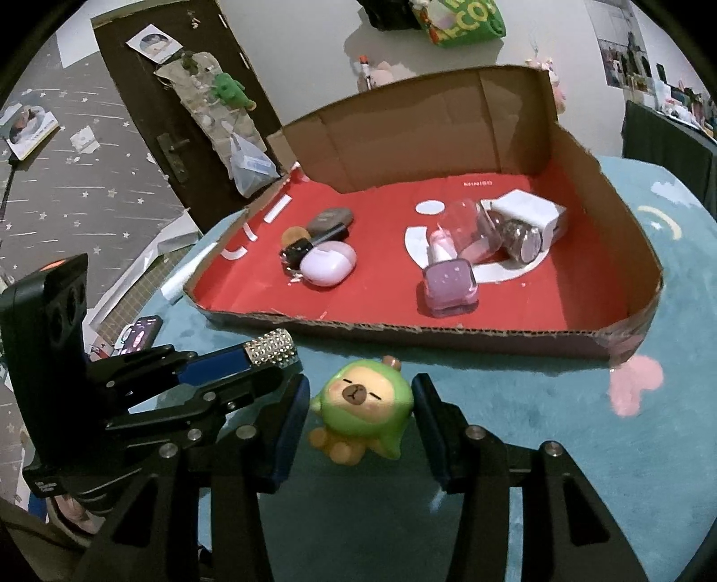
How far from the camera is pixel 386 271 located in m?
0.23

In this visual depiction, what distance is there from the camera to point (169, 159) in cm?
81.8

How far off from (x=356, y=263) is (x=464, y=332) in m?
0.15

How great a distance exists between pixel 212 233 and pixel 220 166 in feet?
2.50

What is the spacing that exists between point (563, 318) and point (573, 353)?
1.36 inches

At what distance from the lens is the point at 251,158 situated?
3.473 ft

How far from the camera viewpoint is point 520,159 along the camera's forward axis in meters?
0.25

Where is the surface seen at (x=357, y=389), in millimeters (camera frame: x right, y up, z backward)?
(-1, -31, -106)

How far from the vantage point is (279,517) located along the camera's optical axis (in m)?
0.12

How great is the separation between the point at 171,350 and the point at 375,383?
5.93 inches

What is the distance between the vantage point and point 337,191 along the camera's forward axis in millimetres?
392

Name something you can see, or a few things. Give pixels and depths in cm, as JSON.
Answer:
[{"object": "green bear toy", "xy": [365, 403], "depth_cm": 10.1}, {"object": "cardboard box", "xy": [448, 334], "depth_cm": 12.5}]

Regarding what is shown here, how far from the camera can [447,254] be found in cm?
19.1

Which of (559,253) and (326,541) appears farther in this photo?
(559,253)

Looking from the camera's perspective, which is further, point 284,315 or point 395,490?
point 284,315

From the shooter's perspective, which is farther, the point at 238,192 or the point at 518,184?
the point at 238,192

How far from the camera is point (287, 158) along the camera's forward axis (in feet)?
1.16

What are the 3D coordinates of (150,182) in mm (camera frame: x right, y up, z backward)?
(-804, 495, -742)
